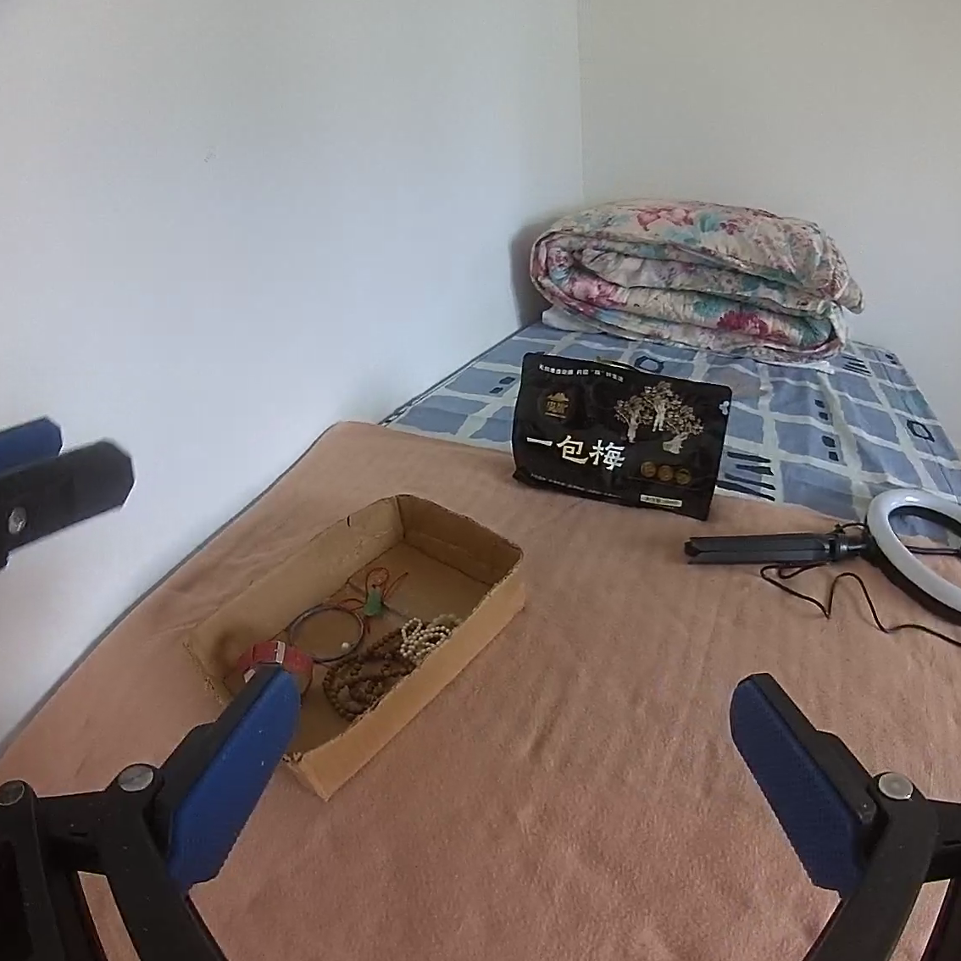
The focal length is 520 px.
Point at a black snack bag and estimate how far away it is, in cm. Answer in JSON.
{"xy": [625, 436], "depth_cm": 55.8}
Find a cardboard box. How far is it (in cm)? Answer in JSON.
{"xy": [461, 569], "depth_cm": 50.3}
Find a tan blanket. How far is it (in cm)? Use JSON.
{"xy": [564, 848], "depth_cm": 28.9}
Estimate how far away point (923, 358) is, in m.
1.173
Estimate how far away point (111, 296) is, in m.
0.367
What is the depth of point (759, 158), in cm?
109.5
